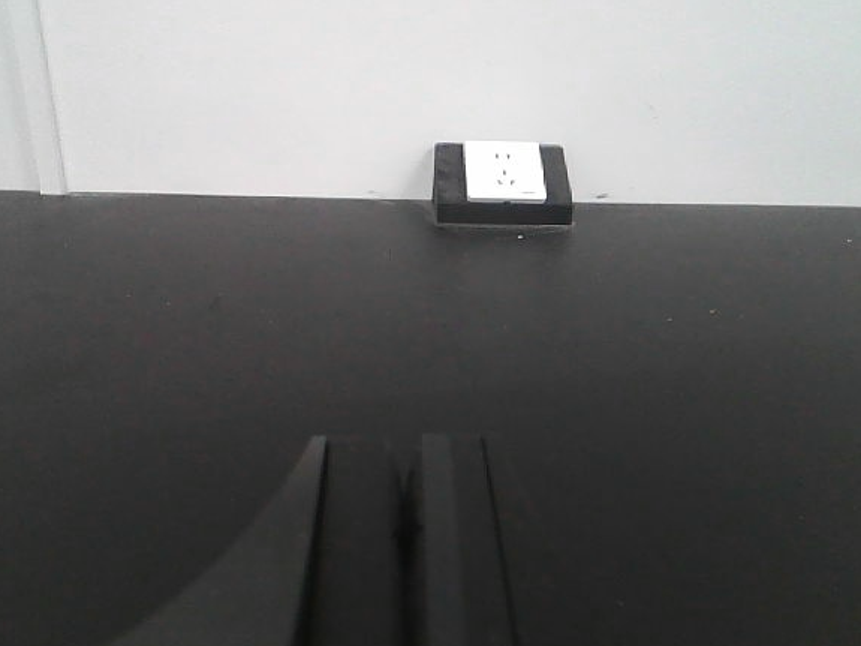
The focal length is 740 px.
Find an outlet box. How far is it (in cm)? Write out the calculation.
Position in the image: (503, 168)
Edge pixels: (466, 172), (542, 172)
Size in pixels = 542 - 466 = 76 px
Actual size ~ 8.4 cm
Depth = focal length * actual size / size in pixels = 740 * 8.4 / 76 = 81.8 cm
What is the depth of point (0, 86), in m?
0.813
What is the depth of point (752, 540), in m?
0.363
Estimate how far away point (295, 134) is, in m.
0.840
